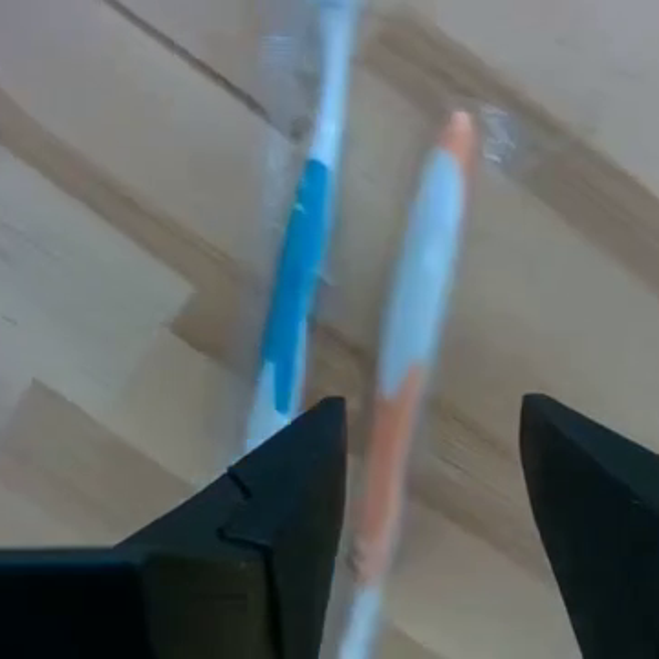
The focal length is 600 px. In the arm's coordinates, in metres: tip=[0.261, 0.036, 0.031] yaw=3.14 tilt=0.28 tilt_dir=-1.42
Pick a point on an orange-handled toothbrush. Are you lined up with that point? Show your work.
Orange-handled toothbrush: at (398, 367)
Where the gripper would land: (440, 383)
Gap right in the image ~ -0.011 m
Gap up in the image ~ 0.004 m
Image right, in the arm's axes = (cos(yaw), sin(yaw)) = (cos(3.14), sin(3.14)) = (-1.000, 0.002)
Image up, in the arm's axes = (-sin(yaw), cos(yaw)) = (-0.002, -1.000)
Move = gap right * image right + gap up * image up = -0.011 * (-1.000, 0.002) + 0.004 * (-0.002, -1.000) = (0.011, -0.004) m
Goal = tip + move = (0.261, 0.036) + (0.011, -0.004) = (0.272, 0.032) m
Distance to move = sqrt(0.011**2 + (-0.004)**2) = 0.012 m
Lined up (within 0.02 m)? 0.012 < 0.02, so yes
